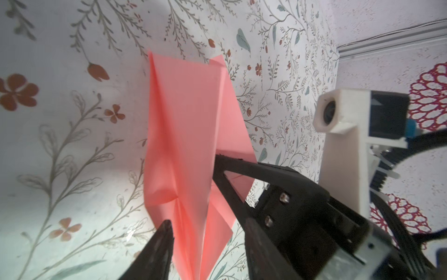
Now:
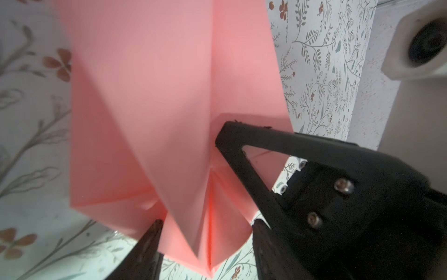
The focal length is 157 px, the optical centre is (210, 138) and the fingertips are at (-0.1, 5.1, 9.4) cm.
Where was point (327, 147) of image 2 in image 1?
[273, 173]
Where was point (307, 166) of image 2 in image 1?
[270, 186]
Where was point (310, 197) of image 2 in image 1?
[269, 206]
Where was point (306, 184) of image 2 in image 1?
[268, 198]
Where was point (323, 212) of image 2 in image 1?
[273, 215]
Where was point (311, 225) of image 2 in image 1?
[266, 225]
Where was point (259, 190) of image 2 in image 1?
[234, 202]
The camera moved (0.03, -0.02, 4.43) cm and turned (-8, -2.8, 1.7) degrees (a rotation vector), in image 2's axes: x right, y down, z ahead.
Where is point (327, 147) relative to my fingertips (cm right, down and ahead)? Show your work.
Same point in image 1: (273, 173)
Lens distortion: small
Corrected for the turn = (273, 173) rotated by (8, 2.8, -1.7) degrees = (281, 149)
Disparity in x = 281 - 327 = -46 px
Pixels from centre = 281 - 210 = 71 px
Depth = (focal length * move right - pixels from centre * move ahead) / disparity = (157 * 0.03 - 71 * 4.43) / (-46) = (4.71 - 314.53) / (-46) = -309.82 / (-46) = 6.7 cm
Right of the camera = (x - centre x) * depth / focal length = (327 - 210) * 6.7 / 157 = 5.0 cm
Down from the camera = (y - centre y) * depth / focal length = (147 - 138) * 6.7 / 157 = 0.4 cm
From the fingertips = (right, down, depth) - fingertips = (5.0, 0.4, 6.7) - (-0.1, 5.1, 9.4) = (5.1, -4.7, -2.7) cm
Would the fingertips close on that exact spot? no
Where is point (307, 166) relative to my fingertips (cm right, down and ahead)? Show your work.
Same point in image 1: (270, 186)
Lens distortion: small
Corrected for the turn = (270, 186) rotated by (8, 2.8, -1.7) degrees = (278, 162)
Disparity in x = 278 - 307 = -29 px
Pixels from centre = 278 - 210 = 68 px
Depth = (focal length * move right - pixels from centre * move ahead) / disparity = (157 * 0.03 - 68 * 4.43) / (-29) = (4.71 - 301.24) / (-29) = -296.53 / (-29) = 10.2 cm
Right of the camera ≈ 6.4 cm
Down from the camera ≈ 1.7 cm
From the fingertips = (right, down, depth) - fingertips = (6.4, 1.7, 10.2) - (-0.1, 5.1, 9.4) = (6.5, -3.4, 0.8) cm
Would the fingertips close on that exact spot? no
